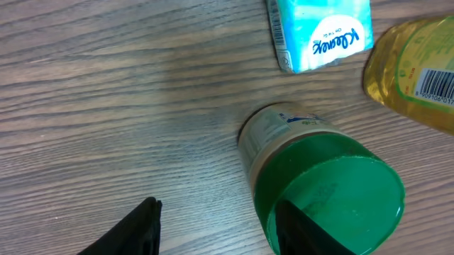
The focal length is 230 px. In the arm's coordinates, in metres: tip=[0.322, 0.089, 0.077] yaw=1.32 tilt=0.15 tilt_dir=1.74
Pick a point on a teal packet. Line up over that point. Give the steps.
Teal packet: pixel (322, 31)
Where the gripper would land: (210, 133)
Offset right in the picture ≈ 0.063 m
Offset up in the picture ≈ 0.071 m
Picture right, in the arm's axes = (cos(yaw), sin(yaw)) = (cos(1.32), sin(1.32)) = (0.248, 0.969)
Picture up, in the arm's axes = (-sin(yaw), cos(yaw)) = (-0.969, 0.248)
Move = offset right * picture right + offset up * picture up = 0.063 * (0.248, 0.969) + 0.071 * (-0.969, 0.248) = (-0.053, 0.079) m
Target = tip + move = (0.322, 0.089) + (-0.053, 0.079) = (0.269, 0.168) m
Distance to move = sqrt((-0.053)^2 + 0.079^2) = 0.095 m
Already lined up (within 0.02 m)? 0.095 >= 0.02, so no
